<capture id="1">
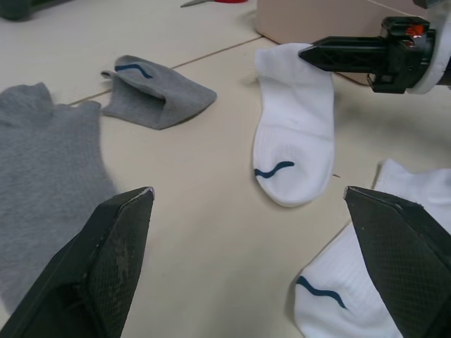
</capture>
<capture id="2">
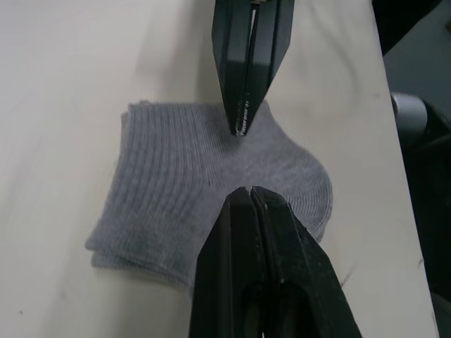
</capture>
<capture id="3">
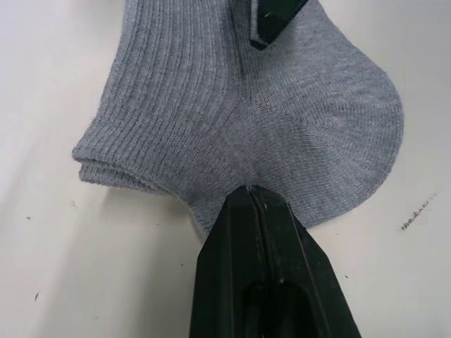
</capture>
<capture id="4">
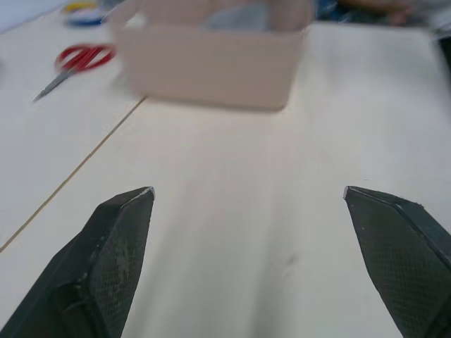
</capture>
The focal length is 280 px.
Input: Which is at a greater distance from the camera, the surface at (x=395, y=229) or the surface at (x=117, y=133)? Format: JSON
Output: {"value": "surface at (x=117, y=133)"}
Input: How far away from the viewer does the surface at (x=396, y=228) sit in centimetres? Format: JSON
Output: {"value_cm": 7.1}
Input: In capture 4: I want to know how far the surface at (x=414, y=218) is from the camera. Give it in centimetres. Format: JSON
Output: {"value_cm": 6.7}
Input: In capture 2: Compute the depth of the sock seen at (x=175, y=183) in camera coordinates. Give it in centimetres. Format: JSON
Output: {"value_cm": 13.1}
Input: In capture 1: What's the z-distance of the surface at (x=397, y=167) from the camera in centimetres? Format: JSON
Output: {"value_cm": 28.1}
